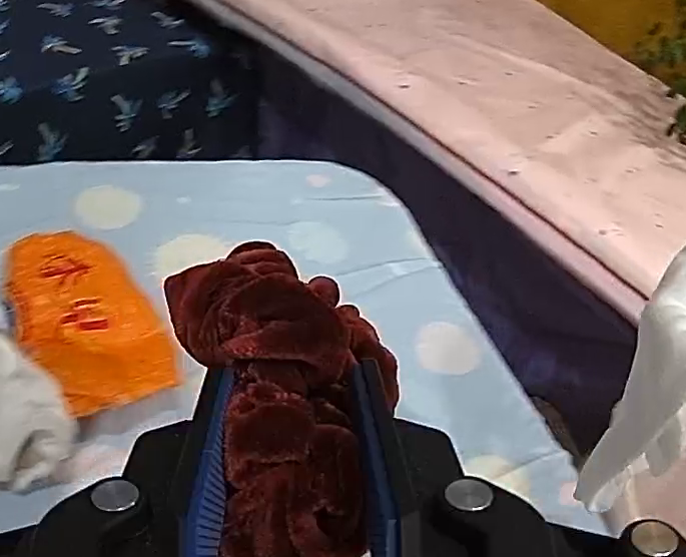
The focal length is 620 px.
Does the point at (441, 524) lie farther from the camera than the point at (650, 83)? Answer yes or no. No
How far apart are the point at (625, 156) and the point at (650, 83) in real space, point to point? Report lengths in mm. 408 millimeters
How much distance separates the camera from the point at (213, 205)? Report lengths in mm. 464 millimeters
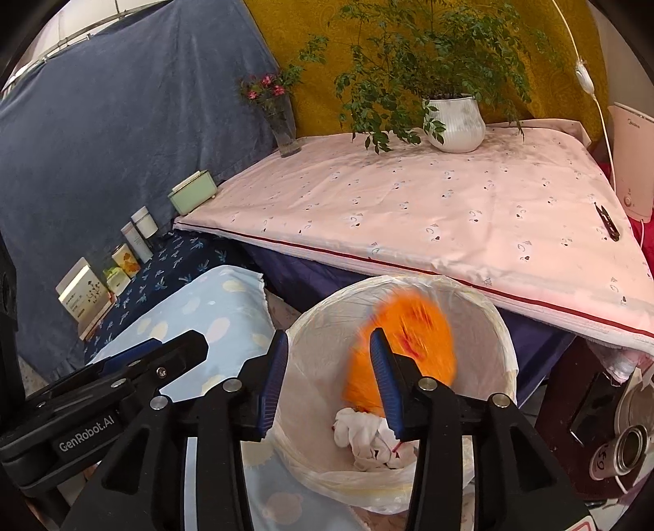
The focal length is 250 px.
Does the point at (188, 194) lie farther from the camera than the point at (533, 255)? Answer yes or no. Yes
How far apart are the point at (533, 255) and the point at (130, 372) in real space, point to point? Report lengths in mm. 356 millimeters
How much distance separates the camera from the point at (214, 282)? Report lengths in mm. 474 millimeters
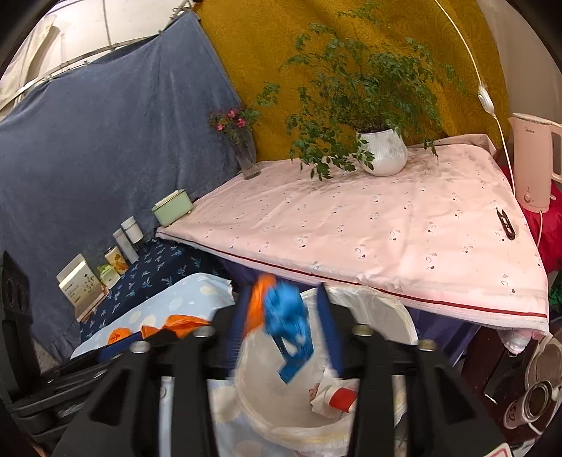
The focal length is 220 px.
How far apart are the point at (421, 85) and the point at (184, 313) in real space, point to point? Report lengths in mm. 748 millimeters
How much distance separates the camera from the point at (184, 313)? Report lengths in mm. 436 millimeters
